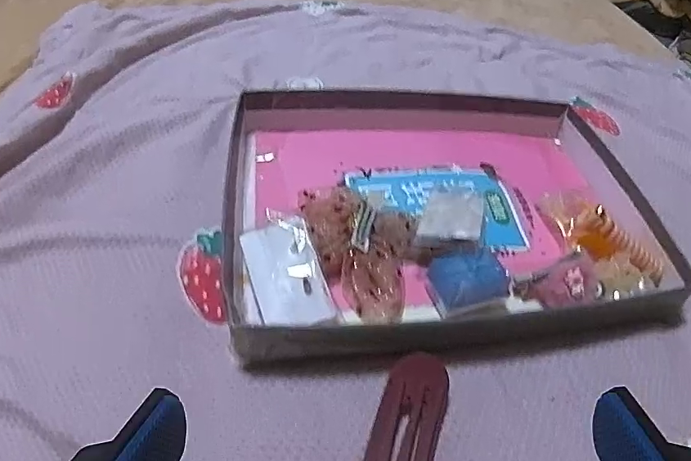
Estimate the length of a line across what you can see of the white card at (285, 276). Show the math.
True span: about 4.2 cm
Edge pixels: (249, 290), (319, 263)
Span in pixels = sqrt((319 - 249)^2 + (290 - 263)^2) = 75 px
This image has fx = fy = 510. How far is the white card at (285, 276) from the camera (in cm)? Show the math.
Depth = focal length * true span / span in pixels = 510 * 4.2 / 75 = 28.6 cm
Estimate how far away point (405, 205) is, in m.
0.36
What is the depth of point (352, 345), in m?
0.26
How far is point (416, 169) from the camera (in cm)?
39.5
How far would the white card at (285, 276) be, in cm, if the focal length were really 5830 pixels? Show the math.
Depth = focal length * true span / span in pixels = 5830 * 4.2 / 75 = 326.5 cm
